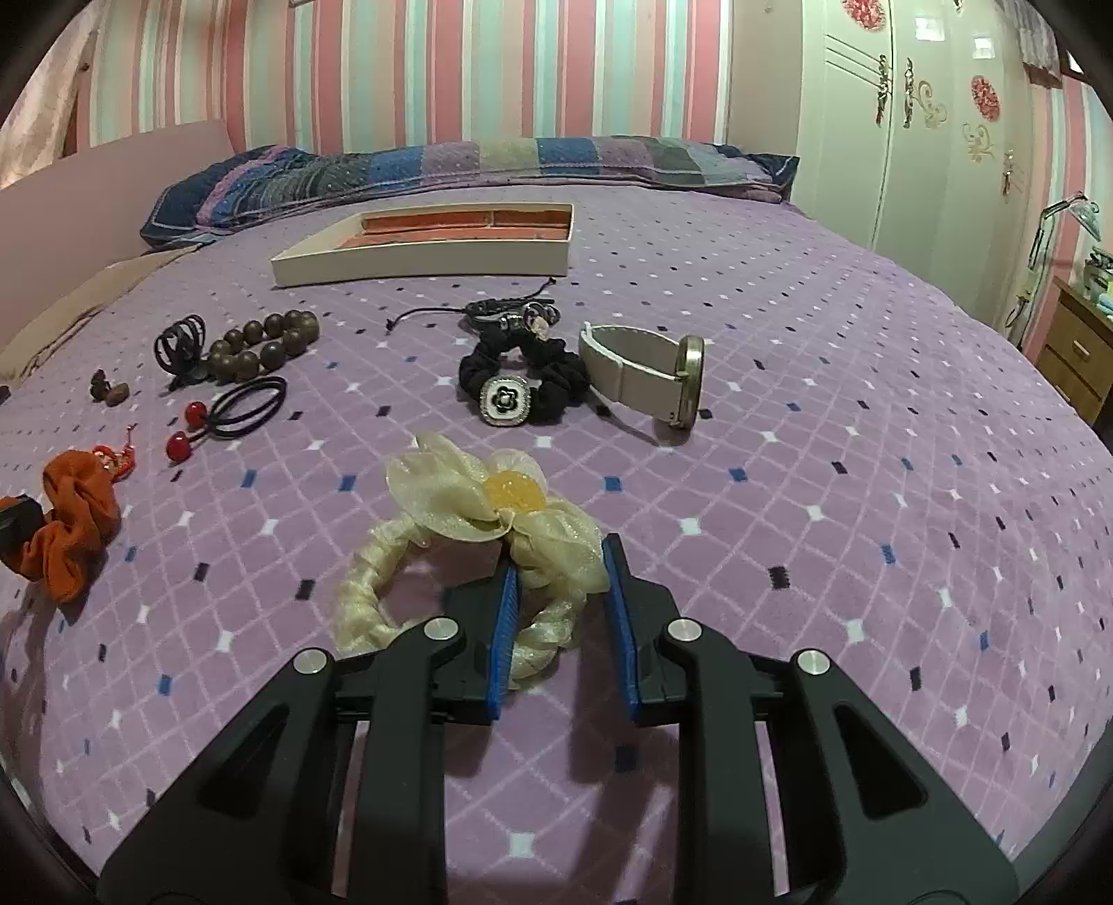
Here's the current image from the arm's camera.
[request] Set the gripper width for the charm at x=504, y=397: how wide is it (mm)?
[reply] 23 mm
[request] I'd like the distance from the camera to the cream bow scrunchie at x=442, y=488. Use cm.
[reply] 10.4 cm
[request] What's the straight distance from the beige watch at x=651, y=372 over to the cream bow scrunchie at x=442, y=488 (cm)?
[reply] 10.8 cm
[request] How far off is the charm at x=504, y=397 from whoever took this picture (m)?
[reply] 0.190 m
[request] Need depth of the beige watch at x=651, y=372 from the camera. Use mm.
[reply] 177 mm
